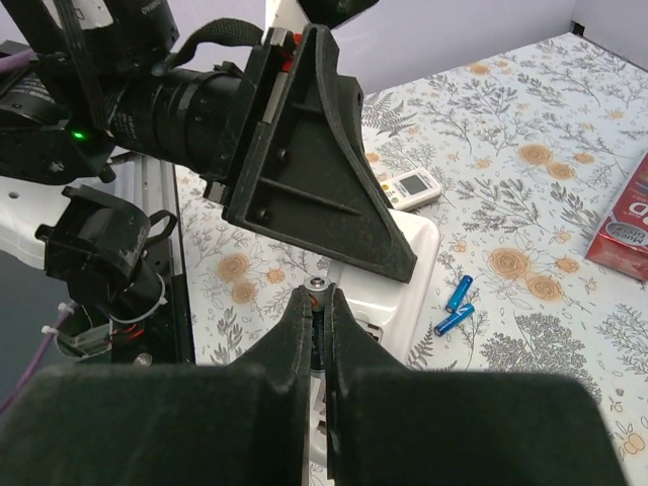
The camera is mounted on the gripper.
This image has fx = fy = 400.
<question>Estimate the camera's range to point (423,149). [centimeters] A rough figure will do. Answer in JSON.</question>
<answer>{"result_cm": 54}</answer>
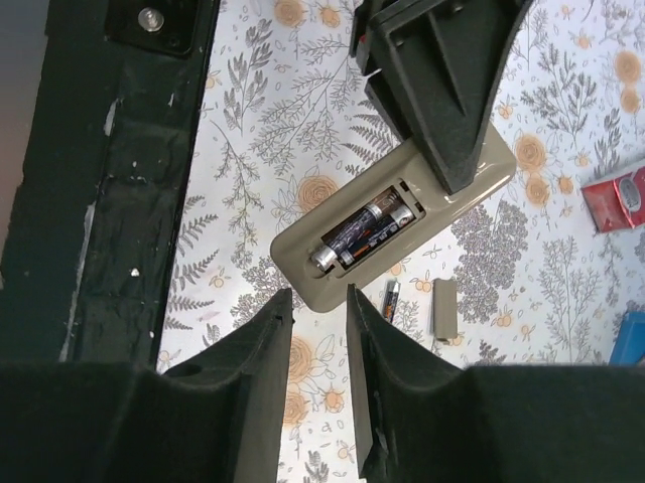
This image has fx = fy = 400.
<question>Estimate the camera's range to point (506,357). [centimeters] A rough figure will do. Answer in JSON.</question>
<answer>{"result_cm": 40}</answer>
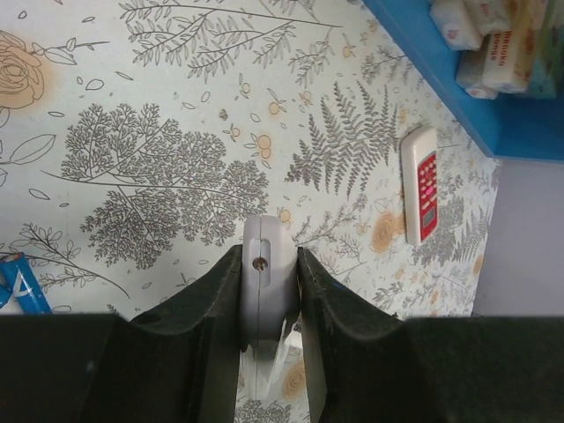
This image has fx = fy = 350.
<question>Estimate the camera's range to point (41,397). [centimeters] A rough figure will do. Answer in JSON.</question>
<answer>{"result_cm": 3}</answer>
